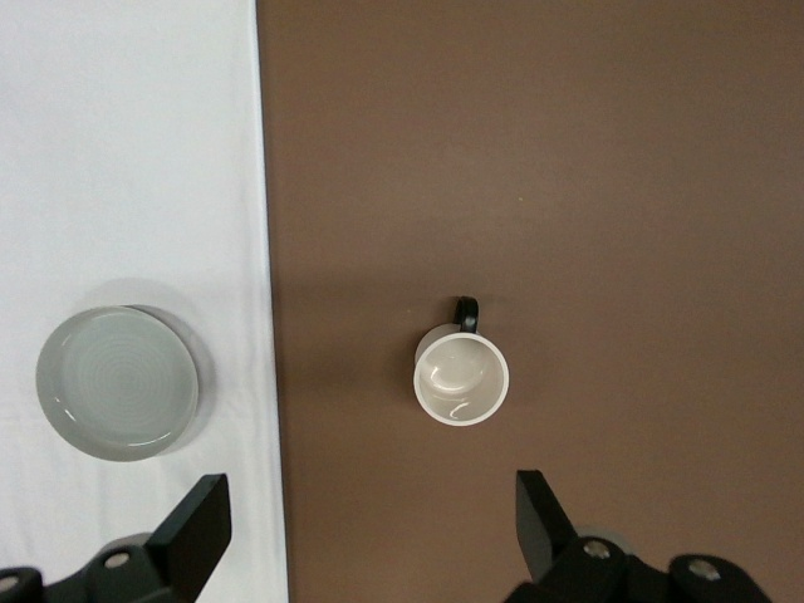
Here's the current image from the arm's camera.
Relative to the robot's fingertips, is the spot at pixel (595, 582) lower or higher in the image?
Lower.
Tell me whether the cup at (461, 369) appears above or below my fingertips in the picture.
Above.
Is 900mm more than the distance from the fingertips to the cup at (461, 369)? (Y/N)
Y.
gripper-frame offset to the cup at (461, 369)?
Right 80mm; down 64mm; forward 398mm.
